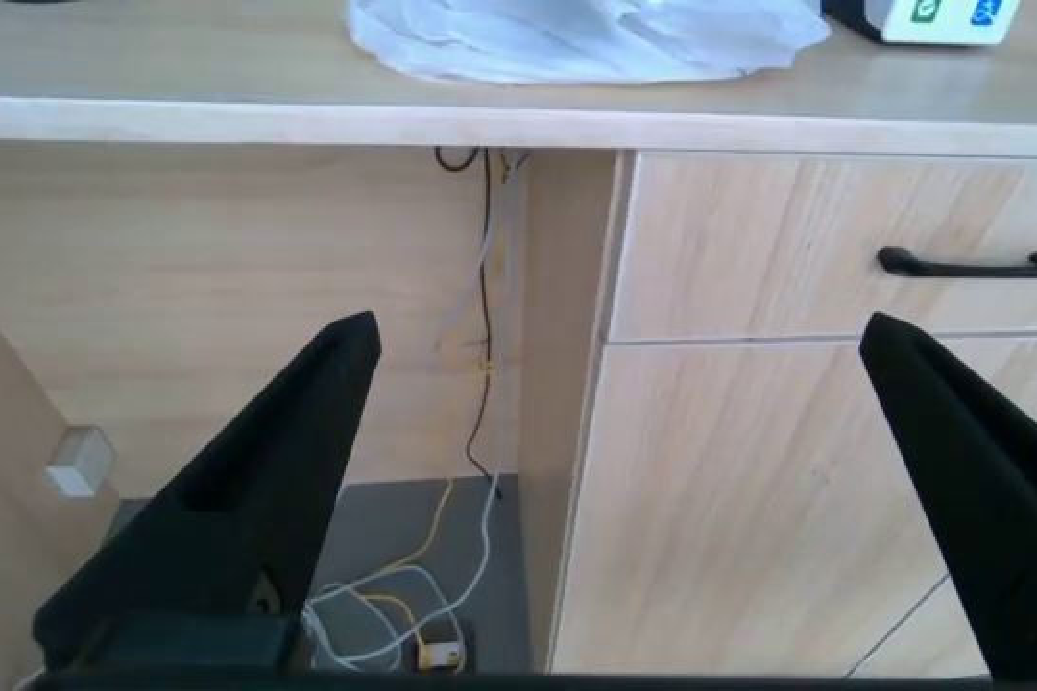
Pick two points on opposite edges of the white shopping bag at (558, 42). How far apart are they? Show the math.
True size ~ 23.0 cm
Opposite edges: (352, 42), (820, 42)
Size in pixels = 820 - 352 = 468 px
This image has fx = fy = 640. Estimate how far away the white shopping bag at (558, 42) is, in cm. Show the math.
Depth = focal length * true size / size in pixels = 640 * 23.0 / 468 = 31.5 cm
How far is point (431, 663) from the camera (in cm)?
104.7
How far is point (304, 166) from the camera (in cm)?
81.5
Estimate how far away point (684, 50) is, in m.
0.29
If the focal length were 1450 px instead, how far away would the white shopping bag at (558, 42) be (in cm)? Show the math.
Depth = focal length * true size / size in pixels = 1450 * 23.0 / 468 = 71.3 cm
